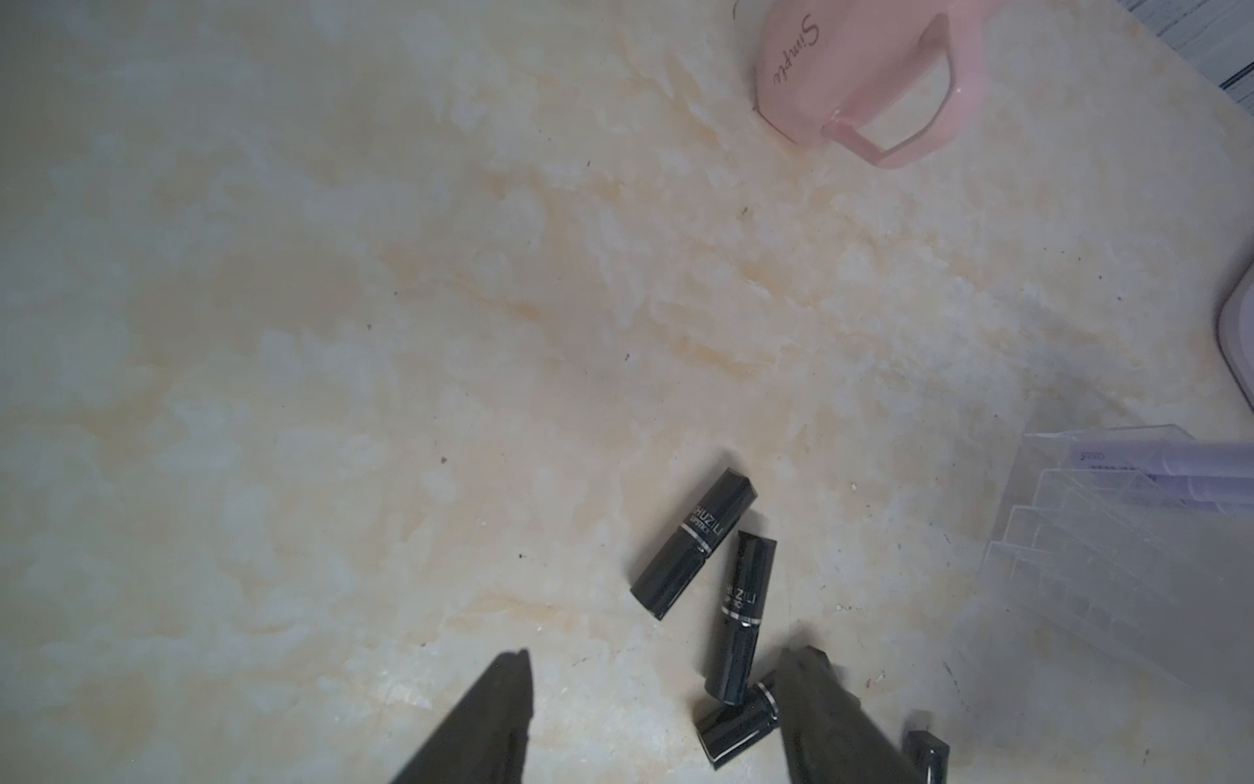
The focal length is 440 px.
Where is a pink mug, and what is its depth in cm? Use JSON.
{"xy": [846, 53], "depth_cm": 17.7}
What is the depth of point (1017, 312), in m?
0.289
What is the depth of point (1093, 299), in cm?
30.9
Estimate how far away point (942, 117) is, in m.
0.159
